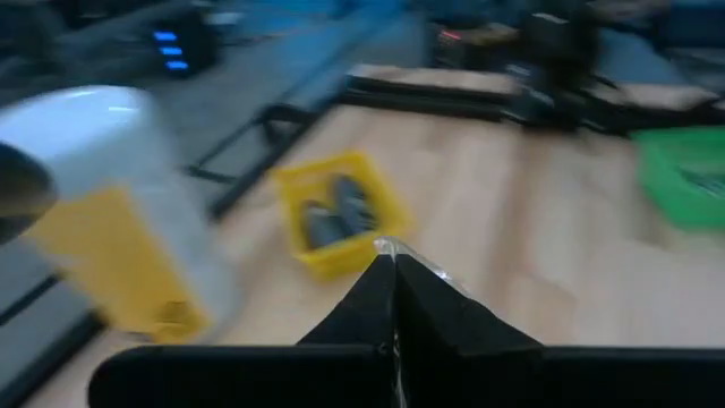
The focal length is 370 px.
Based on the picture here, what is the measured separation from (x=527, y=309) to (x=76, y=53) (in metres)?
3.417

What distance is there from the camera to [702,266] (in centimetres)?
34.5

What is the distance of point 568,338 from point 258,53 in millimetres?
3703

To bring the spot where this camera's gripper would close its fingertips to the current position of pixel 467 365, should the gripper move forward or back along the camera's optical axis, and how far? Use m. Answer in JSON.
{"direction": "back", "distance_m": 0.057}

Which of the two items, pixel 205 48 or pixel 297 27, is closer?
pixel 205 48

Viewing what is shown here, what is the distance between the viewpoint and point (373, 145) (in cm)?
56.5

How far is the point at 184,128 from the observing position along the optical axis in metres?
2.485

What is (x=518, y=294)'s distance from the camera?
346 millimetres

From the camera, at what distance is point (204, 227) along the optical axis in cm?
31.3

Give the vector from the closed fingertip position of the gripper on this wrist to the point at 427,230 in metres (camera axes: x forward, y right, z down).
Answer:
(0.310, 0.061, 0.007)

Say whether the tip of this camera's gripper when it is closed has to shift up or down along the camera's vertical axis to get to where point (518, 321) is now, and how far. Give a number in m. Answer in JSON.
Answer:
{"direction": "down", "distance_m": 0.082}

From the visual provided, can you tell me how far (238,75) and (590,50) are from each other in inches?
122.17

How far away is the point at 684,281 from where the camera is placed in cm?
33.6

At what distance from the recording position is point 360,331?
6.1 centimetres

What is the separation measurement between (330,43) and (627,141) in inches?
131.91

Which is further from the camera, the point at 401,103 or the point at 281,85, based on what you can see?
the point at 281,85

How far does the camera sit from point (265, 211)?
47.7cm

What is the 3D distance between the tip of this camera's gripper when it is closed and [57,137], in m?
0.225

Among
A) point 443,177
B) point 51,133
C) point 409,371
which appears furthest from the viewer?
point 443,177

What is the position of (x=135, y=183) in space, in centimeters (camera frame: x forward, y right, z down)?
(23.5, -14.8, -1.6)

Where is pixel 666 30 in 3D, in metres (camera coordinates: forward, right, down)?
(1.466, 1.218, -0.716)

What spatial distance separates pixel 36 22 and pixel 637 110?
3435mm

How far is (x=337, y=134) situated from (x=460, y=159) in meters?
0.207

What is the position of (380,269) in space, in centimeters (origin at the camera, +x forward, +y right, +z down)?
(9.4, 0.4, 1.6)

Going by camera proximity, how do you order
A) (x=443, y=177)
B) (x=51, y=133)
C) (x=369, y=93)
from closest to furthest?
(x=51, y=133)
(x=443, y=177)
(x=369, y=93)

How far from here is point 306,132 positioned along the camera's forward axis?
23.89 inches
